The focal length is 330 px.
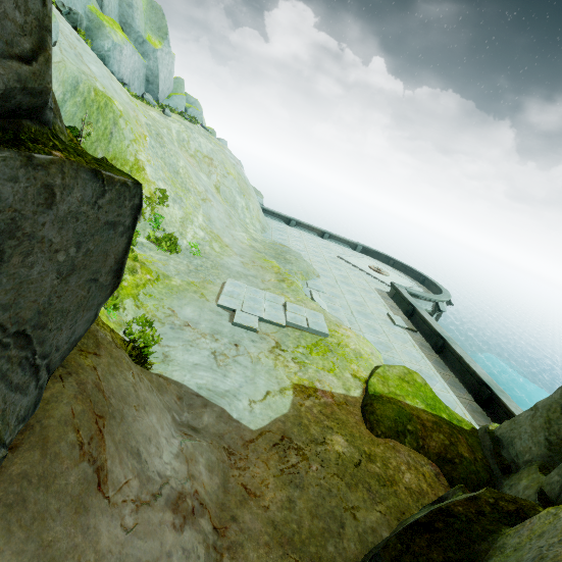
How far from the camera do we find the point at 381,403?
8588mm

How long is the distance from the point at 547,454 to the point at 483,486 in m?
1.54

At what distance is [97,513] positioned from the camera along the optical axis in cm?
312

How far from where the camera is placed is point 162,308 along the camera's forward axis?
9.51m

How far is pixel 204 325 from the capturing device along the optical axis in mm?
9539

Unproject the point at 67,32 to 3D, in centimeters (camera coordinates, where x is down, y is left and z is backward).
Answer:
(-1059, 904, -1394)

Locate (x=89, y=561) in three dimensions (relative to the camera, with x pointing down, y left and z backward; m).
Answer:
(2.42, 1.65, -2.90)

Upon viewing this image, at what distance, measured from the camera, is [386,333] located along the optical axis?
1586 centimetres

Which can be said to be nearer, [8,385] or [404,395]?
[8,385]

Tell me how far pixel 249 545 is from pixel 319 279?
15.5 meters

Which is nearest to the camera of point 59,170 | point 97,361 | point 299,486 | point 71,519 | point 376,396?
point 59,170

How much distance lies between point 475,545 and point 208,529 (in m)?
3.35

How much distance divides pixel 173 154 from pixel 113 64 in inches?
394

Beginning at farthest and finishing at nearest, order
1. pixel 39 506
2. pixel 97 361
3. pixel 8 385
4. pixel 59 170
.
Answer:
pixel 97 361 → pixel 39 506 → pixel 8 385 → pixel 59 170

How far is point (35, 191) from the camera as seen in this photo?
5.66 feet

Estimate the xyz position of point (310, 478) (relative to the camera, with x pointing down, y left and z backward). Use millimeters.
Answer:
(3638, -553, -6056)

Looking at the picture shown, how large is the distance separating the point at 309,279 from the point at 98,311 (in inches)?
629

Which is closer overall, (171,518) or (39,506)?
(39,506)

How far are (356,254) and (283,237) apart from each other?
29.9 ft

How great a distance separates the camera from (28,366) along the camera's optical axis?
2.23 metres

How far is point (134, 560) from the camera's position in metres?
3.27

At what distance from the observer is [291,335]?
1084 cm

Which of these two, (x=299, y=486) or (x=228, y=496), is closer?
(x=228, y=496)
